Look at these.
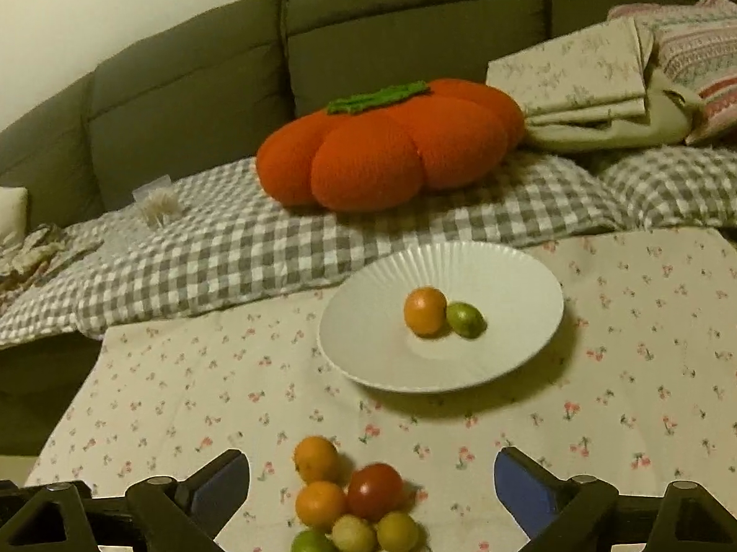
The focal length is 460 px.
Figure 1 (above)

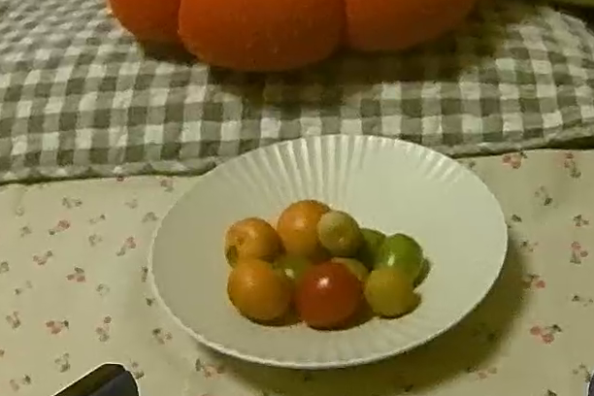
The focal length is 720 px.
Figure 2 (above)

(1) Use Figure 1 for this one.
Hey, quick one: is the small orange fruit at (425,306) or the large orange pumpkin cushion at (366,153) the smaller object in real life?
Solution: small orange fruit
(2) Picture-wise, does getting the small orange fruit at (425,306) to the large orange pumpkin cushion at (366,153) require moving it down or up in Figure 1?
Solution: up
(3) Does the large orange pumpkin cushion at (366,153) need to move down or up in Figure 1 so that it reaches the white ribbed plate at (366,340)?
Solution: down
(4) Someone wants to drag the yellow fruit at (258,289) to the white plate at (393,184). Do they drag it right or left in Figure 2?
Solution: right
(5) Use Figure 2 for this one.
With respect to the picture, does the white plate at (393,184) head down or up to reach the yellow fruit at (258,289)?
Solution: down
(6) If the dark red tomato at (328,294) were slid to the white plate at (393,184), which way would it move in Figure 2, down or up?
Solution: up
